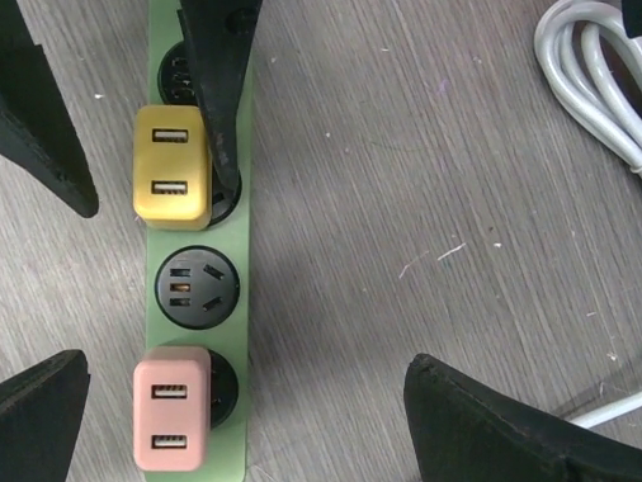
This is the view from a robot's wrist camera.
Is the yellow adapter more than 0.52 in off-axis relative to the gripper?
yes
Is the pink adapter at (170, 377) or the green power strip located farther from the gripper's fingertips?
green power strip
